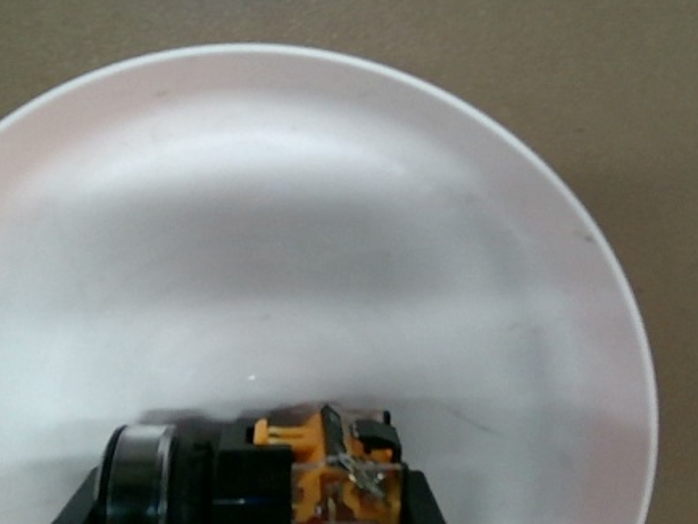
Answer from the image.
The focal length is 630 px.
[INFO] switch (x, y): (300,513)
